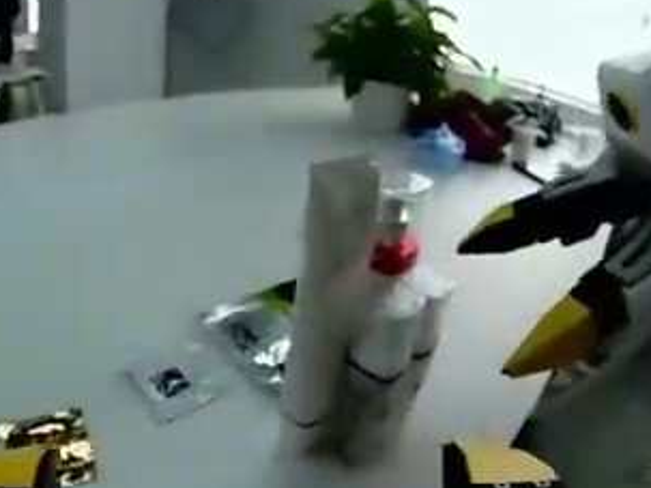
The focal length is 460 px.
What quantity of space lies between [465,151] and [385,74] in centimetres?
24.5

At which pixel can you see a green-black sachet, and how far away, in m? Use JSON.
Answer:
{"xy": [254, 327], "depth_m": 0.368}

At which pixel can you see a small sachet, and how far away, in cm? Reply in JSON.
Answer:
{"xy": [177, 377], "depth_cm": 30.5}

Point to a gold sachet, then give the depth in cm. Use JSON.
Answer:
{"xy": [48, 433], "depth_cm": 23.5}

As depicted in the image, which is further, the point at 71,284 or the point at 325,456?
the point at 71,284

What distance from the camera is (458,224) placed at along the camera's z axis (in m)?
0.639

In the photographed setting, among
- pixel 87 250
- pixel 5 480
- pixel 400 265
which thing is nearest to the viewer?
pixel 5 480

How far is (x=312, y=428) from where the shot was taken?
0.253 m

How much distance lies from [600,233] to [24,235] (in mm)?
901

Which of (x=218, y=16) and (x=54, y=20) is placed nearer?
(x=54, y=20)

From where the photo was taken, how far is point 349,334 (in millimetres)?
230

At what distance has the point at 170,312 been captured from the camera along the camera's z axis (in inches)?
14.60

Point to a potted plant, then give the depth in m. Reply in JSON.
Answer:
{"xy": [392, 50], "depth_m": 0.960}

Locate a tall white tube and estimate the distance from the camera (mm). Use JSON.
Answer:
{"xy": [329, 282], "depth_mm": 205}

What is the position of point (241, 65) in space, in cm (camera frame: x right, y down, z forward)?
(-55.8, -127.8, 304.2)

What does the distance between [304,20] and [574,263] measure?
8.382 feet

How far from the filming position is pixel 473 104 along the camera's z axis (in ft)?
3.433

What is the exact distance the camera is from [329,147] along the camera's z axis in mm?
900

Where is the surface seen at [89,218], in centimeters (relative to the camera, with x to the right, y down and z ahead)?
(-28.7, -3.4, 50.4)

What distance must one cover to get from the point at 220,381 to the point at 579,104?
218.0 cm

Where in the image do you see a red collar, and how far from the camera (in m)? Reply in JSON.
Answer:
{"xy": [396, 254], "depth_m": 0.243}

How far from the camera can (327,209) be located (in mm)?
187

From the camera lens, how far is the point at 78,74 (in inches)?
91.78
